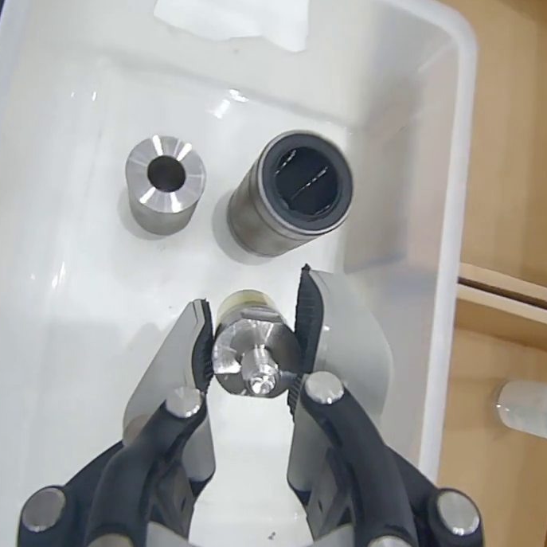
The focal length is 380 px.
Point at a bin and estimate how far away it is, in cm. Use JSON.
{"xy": [457, 135], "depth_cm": 17.9}
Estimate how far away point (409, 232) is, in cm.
19.8
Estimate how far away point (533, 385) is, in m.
0.272
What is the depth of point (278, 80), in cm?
23.4
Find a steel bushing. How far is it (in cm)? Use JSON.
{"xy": [166, 184], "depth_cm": 19.3}
